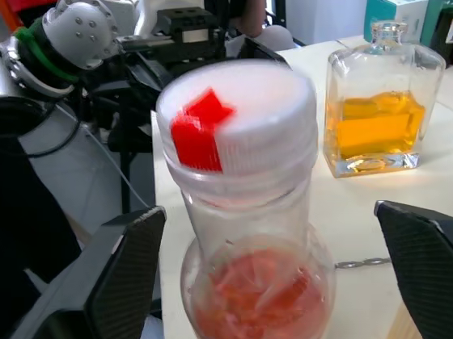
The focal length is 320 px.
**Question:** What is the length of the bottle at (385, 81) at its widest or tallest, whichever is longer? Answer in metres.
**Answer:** 0.144 metres

